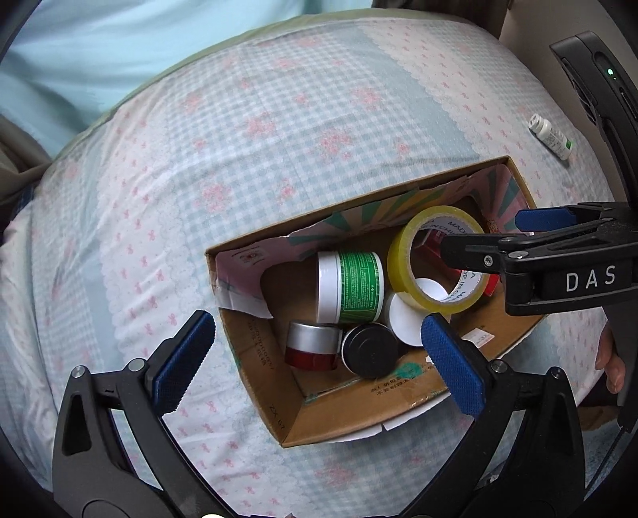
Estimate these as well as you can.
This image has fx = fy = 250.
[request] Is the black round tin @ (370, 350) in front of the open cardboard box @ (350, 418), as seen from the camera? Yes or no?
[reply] no
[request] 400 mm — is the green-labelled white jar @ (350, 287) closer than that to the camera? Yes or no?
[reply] yes
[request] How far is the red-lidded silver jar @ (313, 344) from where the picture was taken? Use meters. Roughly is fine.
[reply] 0.20 m
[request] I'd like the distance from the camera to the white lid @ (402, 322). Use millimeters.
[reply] 217 mm
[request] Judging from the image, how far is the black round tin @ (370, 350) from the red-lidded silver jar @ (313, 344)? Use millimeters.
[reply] 53 mm
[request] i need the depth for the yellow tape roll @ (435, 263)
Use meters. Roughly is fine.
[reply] 0.24 m
